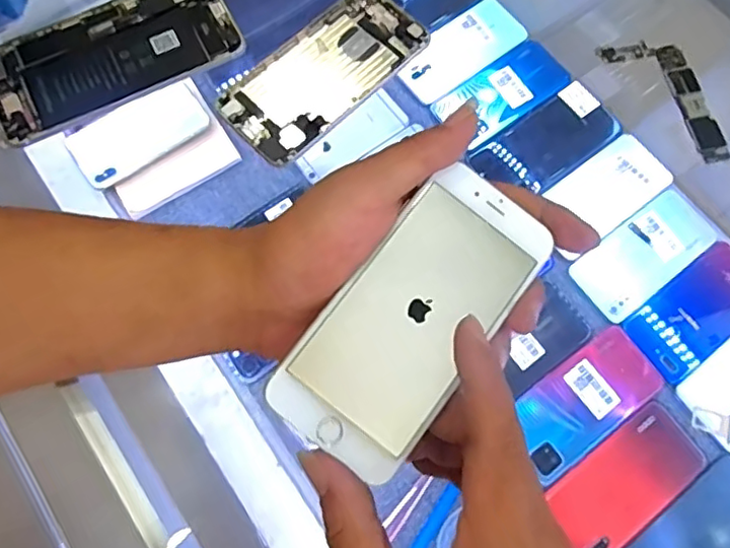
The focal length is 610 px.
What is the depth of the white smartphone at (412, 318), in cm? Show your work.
Opposite edges: (506, 195), (316, 448)
True span parallel to the image plane ≈ 13.7 cm
Apparent span = sqrt((506 - 316)^2 + (448 - 195)^2) = 316 px
Distance from the camera = focal length * true span / apparent span = 610 * 13.7 / 316 = 26.4 cm
